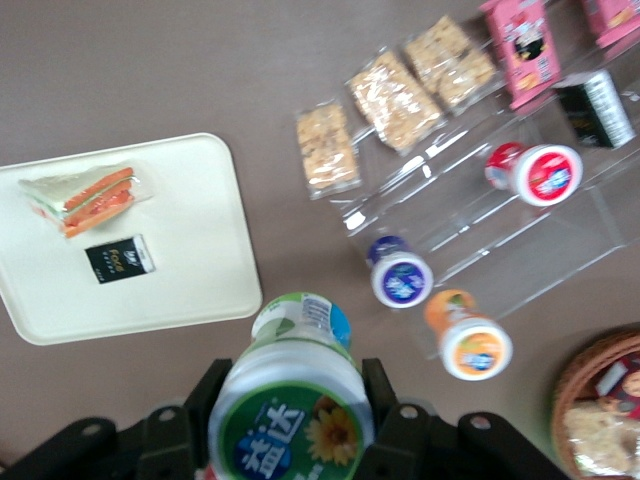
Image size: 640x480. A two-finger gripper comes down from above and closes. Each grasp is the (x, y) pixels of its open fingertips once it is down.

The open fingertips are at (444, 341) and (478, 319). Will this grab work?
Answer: No

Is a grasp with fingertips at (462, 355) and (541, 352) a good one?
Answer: No

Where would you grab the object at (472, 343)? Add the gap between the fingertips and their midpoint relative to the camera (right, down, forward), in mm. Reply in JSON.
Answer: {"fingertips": [[428, 356], [502, 313]], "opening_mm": 78, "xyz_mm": [130, 88, 356]}

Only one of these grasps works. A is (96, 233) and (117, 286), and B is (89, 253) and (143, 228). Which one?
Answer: B

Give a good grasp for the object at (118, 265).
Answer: [[85, 245], [128, 282]]

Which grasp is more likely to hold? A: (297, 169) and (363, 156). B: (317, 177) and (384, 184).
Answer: A

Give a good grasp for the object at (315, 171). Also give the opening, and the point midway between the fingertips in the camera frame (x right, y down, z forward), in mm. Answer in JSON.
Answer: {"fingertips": [[294, 155], [360, 141]], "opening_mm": 83, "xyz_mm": [4, -114, 479]}

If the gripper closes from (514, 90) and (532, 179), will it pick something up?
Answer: No

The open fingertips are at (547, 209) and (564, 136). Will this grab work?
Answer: Yes

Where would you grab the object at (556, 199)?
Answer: [[519, 209], [547, 132]]

